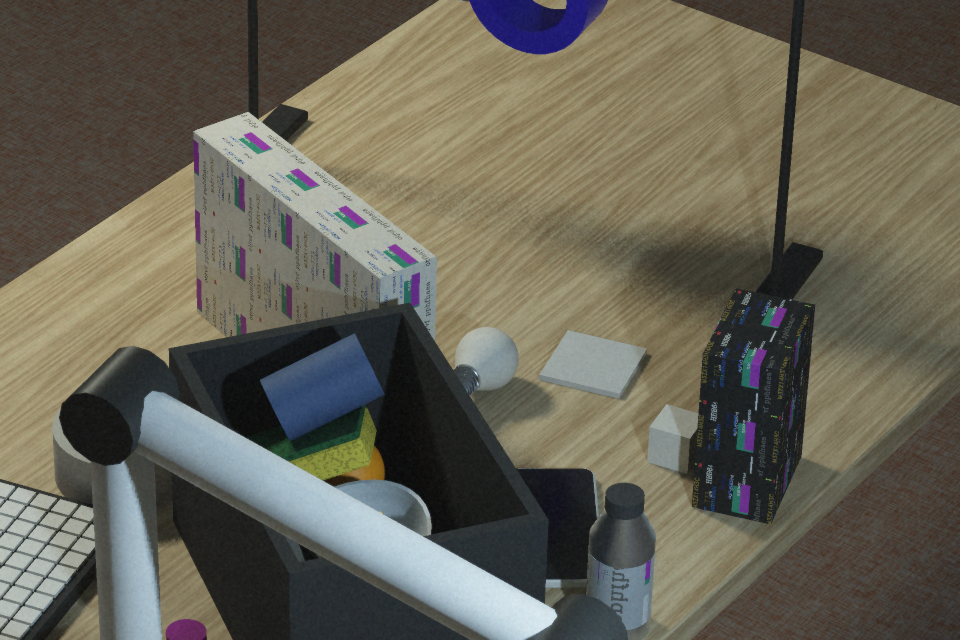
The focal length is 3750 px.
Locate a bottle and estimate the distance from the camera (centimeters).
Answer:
[623, 558], 285.4 centimeters

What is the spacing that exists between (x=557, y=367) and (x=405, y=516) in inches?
14.33

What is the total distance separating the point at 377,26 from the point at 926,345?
2138 mm

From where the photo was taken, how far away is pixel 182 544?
299.3cm

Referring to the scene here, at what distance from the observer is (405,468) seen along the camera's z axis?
3042 millimetres

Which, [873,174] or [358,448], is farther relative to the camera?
[873,174]

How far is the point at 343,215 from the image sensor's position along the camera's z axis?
3.058 metres

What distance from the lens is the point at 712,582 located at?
297.0 centimetres

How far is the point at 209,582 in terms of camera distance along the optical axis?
2936 millimetres

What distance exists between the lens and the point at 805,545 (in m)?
4.314

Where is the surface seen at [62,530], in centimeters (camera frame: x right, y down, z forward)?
(-33.2, 16.7, 297.8)

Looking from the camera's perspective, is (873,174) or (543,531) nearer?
(543,531)

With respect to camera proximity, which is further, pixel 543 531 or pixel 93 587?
pixel 93 587

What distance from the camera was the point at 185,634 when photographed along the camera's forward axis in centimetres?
274.8

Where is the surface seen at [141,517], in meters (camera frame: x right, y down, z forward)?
(-0.227, 0.133, 2.520)

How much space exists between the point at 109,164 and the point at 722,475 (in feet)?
6.820

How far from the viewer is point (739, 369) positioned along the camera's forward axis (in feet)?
9.714

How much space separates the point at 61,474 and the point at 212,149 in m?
0.312

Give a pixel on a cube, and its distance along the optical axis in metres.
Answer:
(673, 439), 3.076 metres
